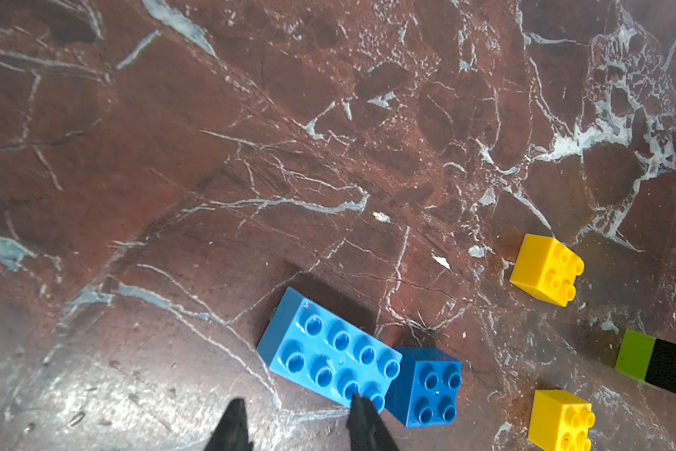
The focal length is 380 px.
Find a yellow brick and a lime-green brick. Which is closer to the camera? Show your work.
Yellow brick: at (546, 270), depth ≈ 22.7 cm
Lime-green brick: at (636, 351), depth ≈ 28.8 cm
Comparison: 22.7 < 28.8
Answer: yellow brick
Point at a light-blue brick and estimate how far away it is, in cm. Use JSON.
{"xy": [316, 349], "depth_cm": 16.5}
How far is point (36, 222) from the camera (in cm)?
13.7
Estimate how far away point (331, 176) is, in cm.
18.6
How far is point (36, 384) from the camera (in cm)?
14.0
